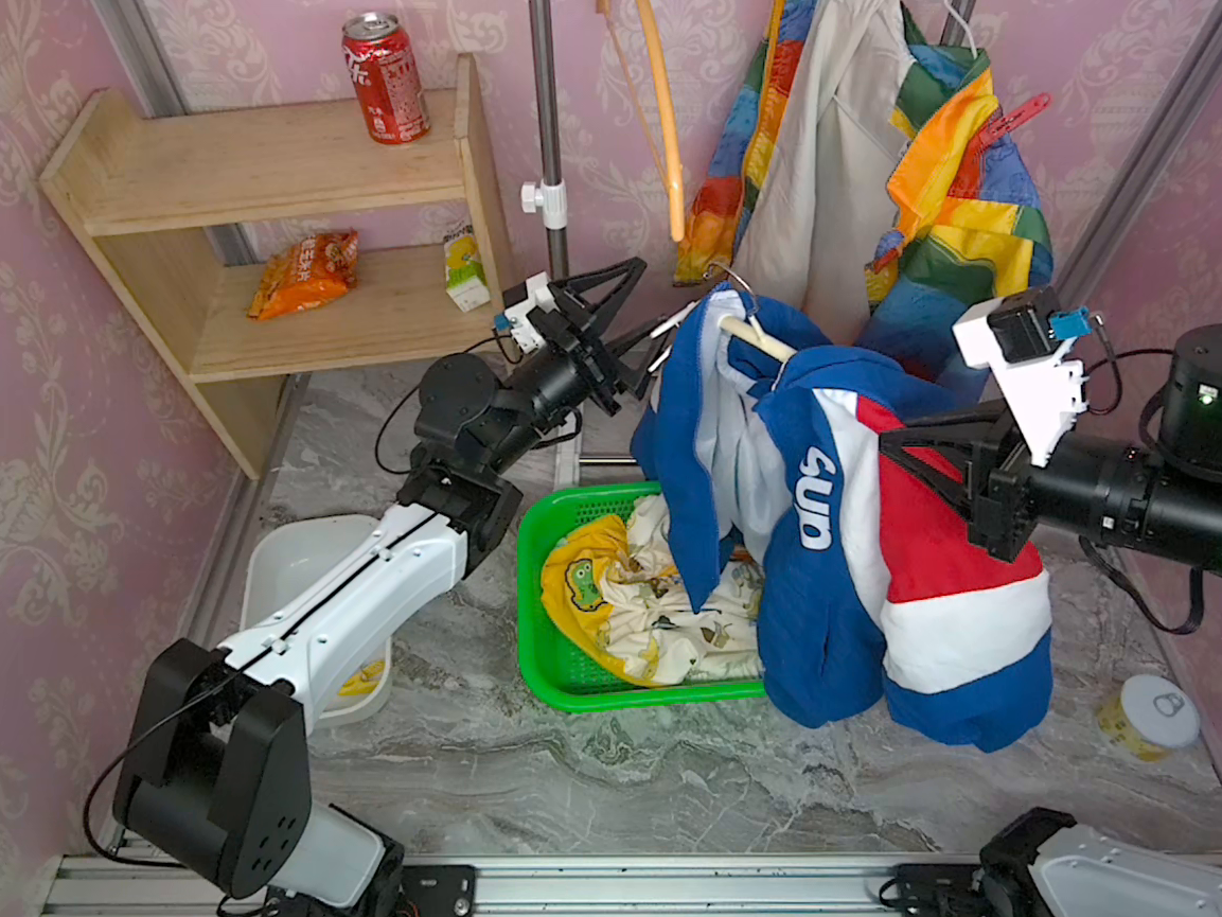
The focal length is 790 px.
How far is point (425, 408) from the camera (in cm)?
56.1
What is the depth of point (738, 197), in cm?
99.6
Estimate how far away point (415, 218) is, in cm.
108.5
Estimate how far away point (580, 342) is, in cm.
60.9
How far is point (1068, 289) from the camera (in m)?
1.148
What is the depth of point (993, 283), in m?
0.713
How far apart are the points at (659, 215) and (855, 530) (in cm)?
62.2
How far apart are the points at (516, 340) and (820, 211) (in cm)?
41.8
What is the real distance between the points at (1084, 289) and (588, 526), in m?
0.801
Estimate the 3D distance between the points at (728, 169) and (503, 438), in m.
0.527
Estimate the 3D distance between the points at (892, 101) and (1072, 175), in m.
0.447
